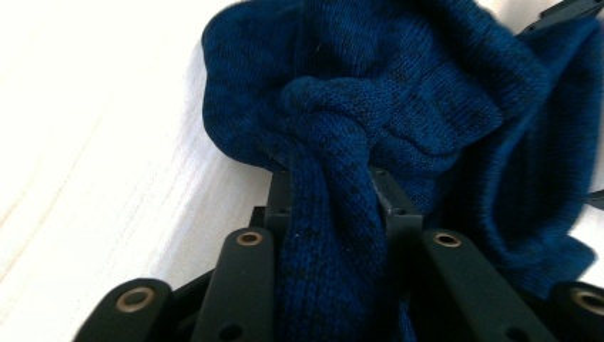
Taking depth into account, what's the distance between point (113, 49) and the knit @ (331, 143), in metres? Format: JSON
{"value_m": 0.144}
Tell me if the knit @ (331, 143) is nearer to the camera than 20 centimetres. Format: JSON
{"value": true}
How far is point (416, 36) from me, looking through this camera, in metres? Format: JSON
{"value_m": 0.110}
